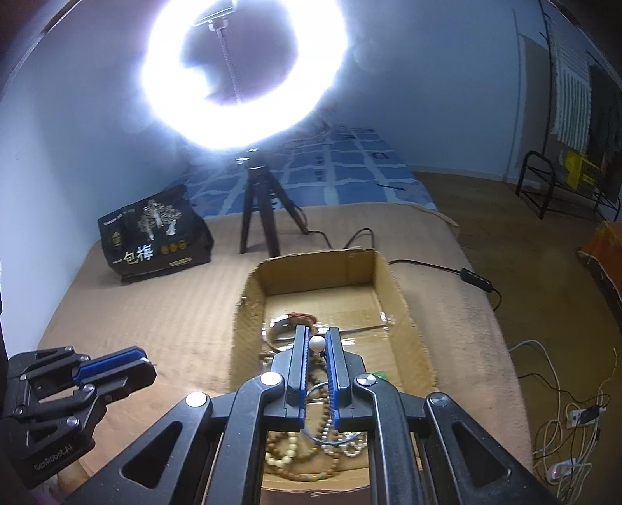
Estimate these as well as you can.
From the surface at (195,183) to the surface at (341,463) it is 96 centimeters.
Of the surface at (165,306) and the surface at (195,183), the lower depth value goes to the surface at (165,306).
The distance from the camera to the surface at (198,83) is 22 centimeters.
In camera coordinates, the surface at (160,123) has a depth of 78 centimeters.
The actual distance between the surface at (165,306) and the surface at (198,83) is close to 35 centimeters.
